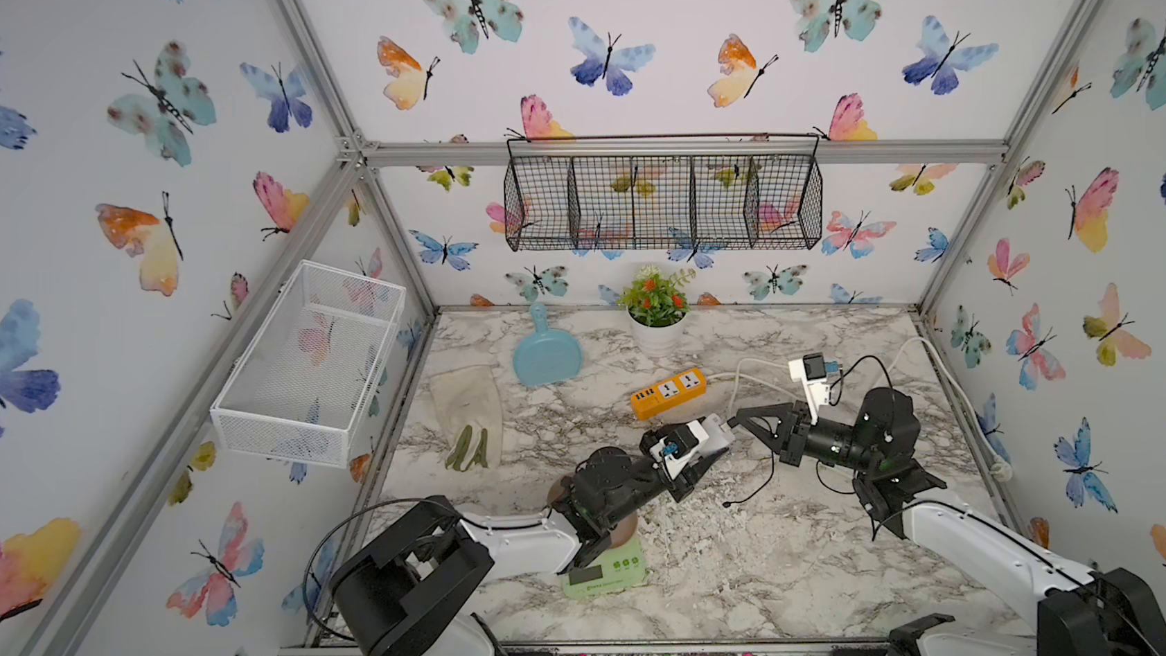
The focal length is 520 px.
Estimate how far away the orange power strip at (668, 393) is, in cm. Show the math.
True span ≈ 16.8 cm
Endpoints: (631, 409), (706, 377)
Apparent span = √((706 − 631)² + (409 − 377)²) = 82 px
Distance from the camera = focal length × true span / apparent span = 520 × 16.8 / 82 = 106.5 cm
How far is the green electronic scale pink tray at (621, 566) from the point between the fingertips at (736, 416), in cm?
31.6
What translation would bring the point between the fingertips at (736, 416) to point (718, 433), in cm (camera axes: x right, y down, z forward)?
-2.6, 2.5, 0.0
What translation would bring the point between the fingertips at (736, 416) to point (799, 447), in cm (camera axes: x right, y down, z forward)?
7.1, 3.3, -7.0
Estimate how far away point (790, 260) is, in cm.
117.4
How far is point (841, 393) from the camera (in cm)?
69.3
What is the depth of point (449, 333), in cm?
118.8
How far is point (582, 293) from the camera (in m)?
1.241
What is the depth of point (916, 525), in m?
0.593
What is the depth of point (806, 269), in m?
1.201
